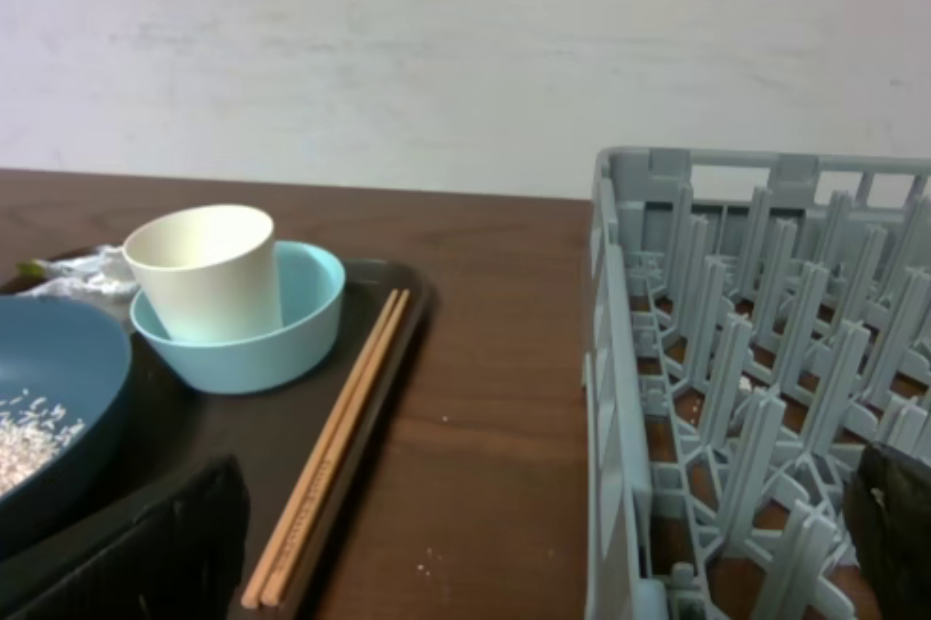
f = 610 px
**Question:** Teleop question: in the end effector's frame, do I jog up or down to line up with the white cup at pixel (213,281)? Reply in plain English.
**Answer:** For pointing at the white cup at pixel (213,281), the required vertical shift in the tool frame is down.

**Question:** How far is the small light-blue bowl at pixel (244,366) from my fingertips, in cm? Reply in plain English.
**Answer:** The gap between the jaw tips and the small light-blue bowl at pixel (244,366) is about 29.8 centimetres.

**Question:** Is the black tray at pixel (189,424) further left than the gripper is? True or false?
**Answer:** True

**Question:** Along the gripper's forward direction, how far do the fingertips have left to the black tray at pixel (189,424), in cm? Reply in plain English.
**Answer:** The remaining forward travel before the fingers are even with the black tray at pixel (189,424) is 19.7 centimetres.

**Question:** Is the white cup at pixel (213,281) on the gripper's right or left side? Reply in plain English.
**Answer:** The white cup at pixel (213,281) lies to the gripper's left.

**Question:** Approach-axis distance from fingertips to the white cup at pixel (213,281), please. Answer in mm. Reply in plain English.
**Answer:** Along the tool axis, the white cup at pixel (213,281) sits beyond the tool tip by 214 millimetres.

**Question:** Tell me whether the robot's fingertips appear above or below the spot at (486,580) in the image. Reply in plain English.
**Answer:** The robot's fingertips appear above the spot at (486,580) in the image.

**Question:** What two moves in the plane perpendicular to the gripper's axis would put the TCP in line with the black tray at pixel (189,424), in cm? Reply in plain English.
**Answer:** The sideways and vertical offset from the gripper's axis to the black tray at pixel (189,424) is 19.3 centimetres left and 14.1 centimetres down.

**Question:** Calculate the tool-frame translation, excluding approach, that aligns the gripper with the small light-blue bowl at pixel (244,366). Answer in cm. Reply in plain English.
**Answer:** The sideways and vertical offset from the gripper's axis to the small light-blue bowl at pixel (244,366) is 16.7 centimetres left and 11.7 centimetres down.

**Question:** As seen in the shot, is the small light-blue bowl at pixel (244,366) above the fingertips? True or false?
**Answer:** True.

